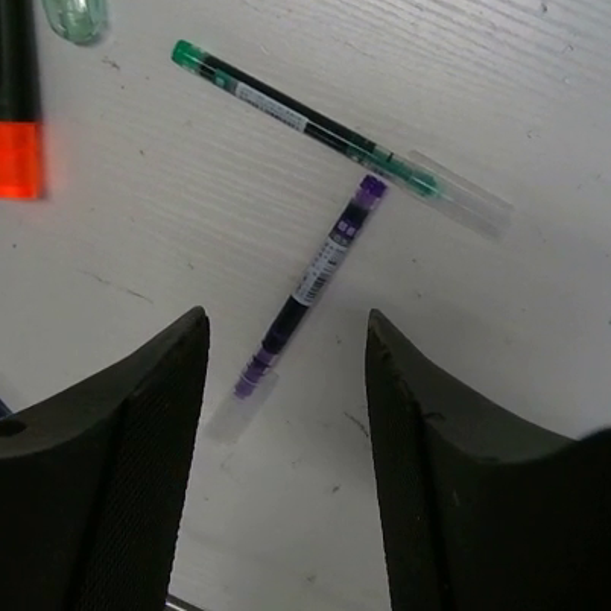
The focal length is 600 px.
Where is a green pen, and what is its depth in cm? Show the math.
Location: (464, 201)
Endpoints: (176, 45), (506, 224)
Span in pixels = sqrt((506 - 176)^2 + (224 - 45)^2) = 375 px
Real span ≈ 14.4 cm
Distance = focal length * real span / span in pixels = 600 * 14.4 / 375 = 23.0 cm
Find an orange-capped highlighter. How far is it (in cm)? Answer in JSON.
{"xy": [0, 55], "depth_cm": 23.3}
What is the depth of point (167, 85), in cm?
23.7
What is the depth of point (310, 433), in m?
0.271
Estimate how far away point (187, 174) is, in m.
0.246
